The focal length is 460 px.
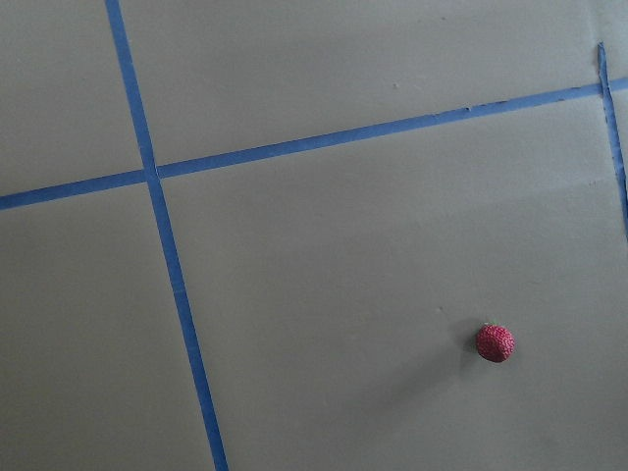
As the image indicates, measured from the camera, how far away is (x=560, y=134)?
0.401 m

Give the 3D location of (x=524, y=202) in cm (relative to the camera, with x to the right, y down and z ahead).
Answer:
(18.3, -3.1, 39.8)

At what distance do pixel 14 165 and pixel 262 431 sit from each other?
0.909 feet

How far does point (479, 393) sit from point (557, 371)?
0.077 meters

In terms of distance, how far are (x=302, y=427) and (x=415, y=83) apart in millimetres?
298

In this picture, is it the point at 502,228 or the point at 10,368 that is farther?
the point at 502,228

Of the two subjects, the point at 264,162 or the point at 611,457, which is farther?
the point at 611,457

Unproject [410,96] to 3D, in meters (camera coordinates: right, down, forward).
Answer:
(0.080, -0.118, 0.379)

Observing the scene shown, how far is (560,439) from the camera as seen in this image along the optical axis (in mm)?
410

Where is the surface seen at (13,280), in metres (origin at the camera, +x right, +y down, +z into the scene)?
(-0.222, 0.031, 0.336)

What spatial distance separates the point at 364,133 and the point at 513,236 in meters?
0.158

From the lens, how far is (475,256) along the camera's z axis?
392 mm

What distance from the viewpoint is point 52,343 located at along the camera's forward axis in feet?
1.118

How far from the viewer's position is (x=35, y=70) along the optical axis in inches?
13.17

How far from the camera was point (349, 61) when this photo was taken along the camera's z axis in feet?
1.217

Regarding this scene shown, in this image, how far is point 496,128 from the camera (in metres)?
0.392

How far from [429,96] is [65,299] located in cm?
33.0

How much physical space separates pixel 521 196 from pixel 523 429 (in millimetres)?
206

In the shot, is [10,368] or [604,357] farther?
[604,357]

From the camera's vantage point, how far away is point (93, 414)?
0.346 m

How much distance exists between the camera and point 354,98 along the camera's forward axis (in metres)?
0.372
